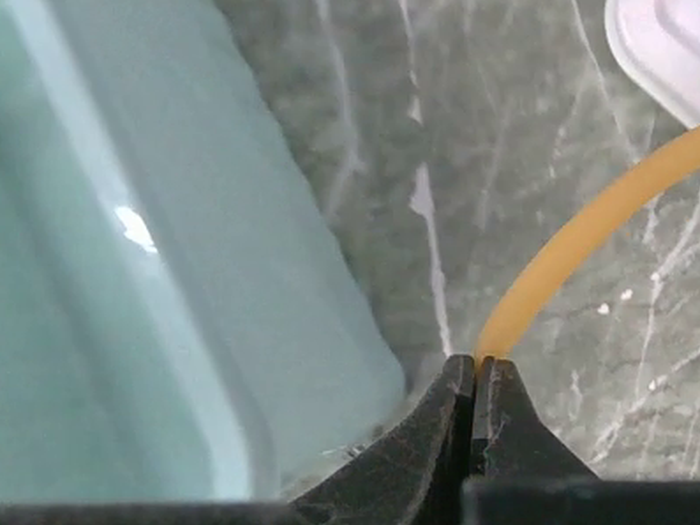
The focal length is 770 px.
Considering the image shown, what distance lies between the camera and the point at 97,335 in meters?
0.420

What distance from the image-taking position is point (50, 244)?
436 millimetres

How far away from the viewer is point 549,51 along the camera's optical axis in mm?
303

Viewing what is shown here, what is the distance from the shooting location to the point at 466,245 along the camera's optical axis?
0.320 meters

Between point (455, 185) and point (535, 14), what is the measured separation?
0.252 ft

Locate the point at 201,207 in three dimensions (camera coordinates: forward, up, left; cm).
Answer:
(24.6, 1.7, 4.3)

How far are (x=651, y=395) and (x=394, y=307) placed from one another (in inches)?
4.58

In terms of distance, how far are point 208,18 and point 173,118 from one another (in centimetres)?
11.1

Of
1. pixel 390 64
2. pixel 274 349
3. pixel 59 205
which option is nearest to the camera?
pixel 274 349

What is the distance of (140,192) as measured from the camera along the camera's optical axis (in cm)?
21.6

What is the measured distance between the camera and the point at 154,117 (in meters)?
0.250

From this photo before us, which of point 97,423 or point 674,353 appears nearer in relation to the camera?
point 674,353

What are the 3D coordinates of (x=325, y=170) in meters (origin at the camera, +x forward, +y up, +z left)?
(0.355, 0.041, 0.009)

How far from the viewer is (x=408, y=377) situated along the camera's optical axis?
13.08 inches

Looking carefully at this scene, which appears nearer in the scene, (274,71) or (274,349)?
(274,349)

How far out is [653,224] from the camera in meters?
0.280
